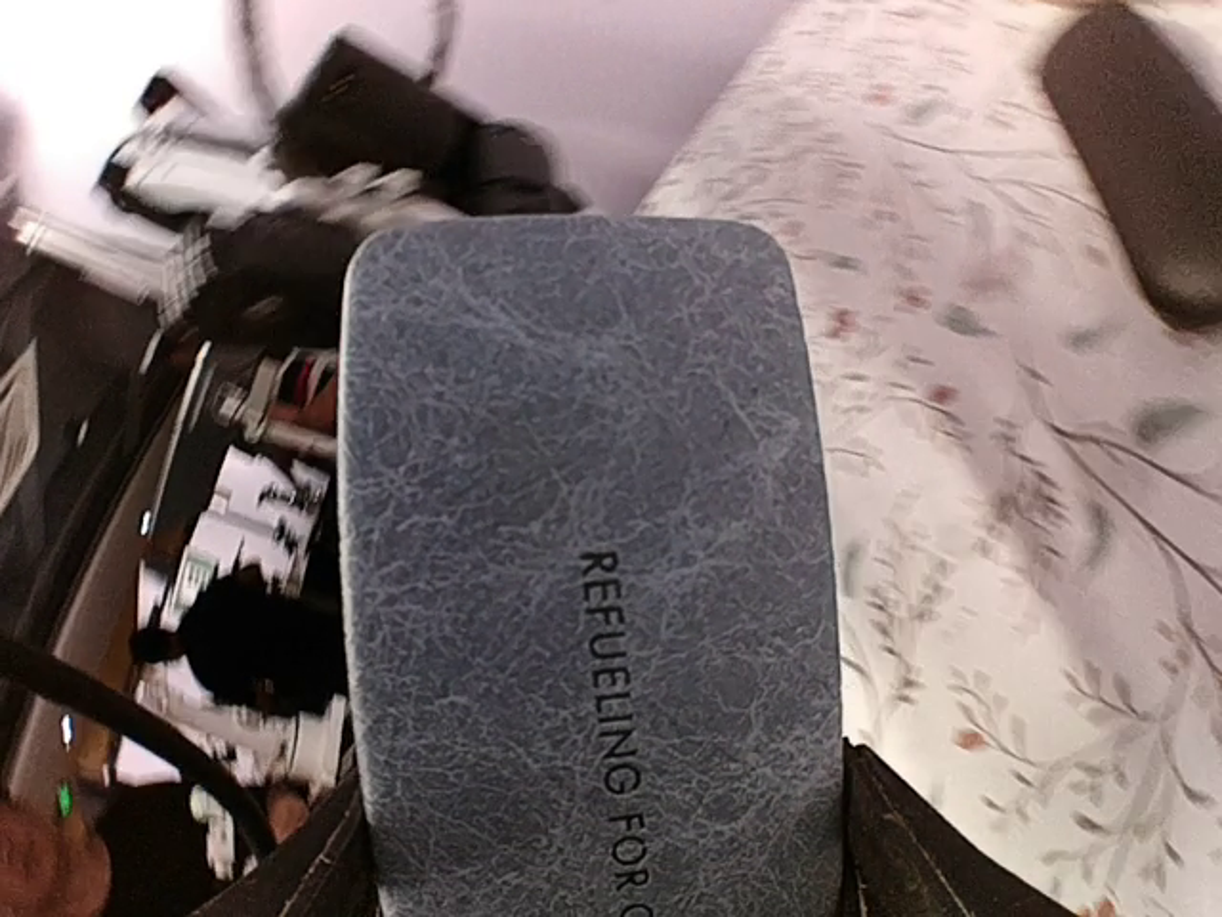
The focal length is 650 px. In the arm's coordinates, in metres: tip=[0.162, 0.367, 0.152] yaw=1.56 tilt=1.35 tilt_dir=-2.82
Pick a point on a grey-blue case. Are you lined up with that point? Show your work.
Grey-blue case: pixel (585, 574)
Spot straight below the gripper: (1016, 798)
Offset right in the picture: about 0.030 m (as if seen from straight overhead; perspective puts the point's pixel left of the landing spot)
Offset up in the picture: about 0.016 m
Picture right, in the arm's axes = (cos(yaw), sin(yaw)) = (cos(1.56), sin(1.56)) = (0.011, 1.000)
Picture up, in the arm's axes = (-sin(yaw), cos(yaw)) = (-1.000, 0.011)
Move = offset right * picture right + offset up * picture up = 0.030 * (0.011, 1.000) + 0.016 * (-1.000, 0.011) = (-0.016, 0.030) m
Goal = tip + move = (0.162, 0.367) + (-0.016, 0.030) = (0.146, 0.397) m
Distance to move = sqrt((-0.016)^2 + 0.030^2) = 0.034 m
Lined up (within 0.02 m)? 0.034 >= 0.02, so no
